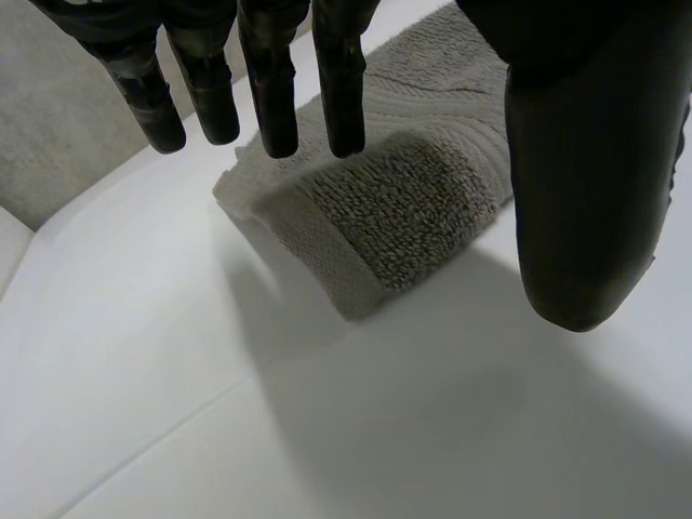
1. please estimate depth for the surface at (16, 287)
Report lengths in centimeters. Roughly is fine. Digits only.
41
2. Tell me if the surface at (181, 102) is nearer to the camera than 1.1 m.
Yes
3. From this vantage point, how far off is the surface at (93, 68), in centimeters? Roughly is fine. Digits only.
54
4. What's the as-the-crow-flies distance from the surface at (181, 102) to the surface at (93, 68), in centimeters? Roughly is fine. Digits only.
11
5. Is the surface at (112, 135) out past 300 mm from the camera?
Yes
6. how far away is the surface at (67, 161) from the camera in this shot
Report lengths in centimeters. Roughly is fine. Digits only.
57
